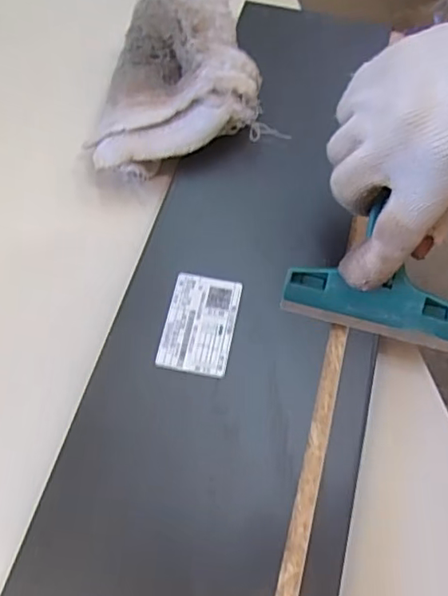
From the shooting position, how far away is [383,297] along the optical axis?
0.338 meters

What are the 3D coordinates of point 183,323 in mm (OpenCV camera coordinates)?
(-24, 14, 350)

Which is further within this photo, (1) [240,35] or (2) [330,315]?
(1) [240,35]

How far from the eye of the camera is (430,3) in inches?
35.35

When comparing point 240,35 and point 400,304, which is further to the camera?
point 240,35

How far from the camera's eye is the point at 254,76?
1.315 feet

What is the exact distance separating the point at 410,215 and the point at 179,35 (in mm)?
235

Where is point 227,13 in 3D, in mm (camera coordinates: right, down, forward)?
(3, -214, 425)

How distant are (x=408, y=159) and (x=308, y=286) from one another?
9.7 centimetres

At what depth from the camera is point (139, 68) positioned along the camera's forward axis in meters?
0.417

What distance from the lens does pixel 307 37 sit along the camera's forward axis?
50.2cm

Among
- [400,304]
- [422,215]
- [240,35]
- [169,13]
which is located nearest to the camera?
[422,215]

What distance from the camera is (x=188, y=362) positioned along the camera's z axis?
34.0 cm

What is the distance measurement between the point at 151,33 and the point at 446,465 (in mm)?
350

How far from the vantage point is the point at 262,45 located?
521 millimetres

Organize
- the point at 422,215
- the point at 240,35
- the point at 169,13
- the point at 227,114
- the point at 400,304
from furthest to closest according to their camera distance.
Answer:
the point at 240,35
the point at 169,13
the point at 227,114
the point at 400,304
the point at 422,215

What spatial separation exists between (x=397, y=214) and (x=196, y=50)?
20.7 cm

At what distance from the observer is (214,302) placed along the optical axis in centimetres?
35.5

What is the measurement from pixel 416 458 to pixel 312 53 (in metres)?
0.362

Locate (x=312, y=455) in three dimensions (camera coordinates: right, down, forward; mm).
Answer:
(47, 83, 322)

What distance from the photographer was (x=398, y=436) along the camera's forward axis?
34.9 centimetres

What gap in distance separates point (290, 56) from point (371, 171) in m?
0.278
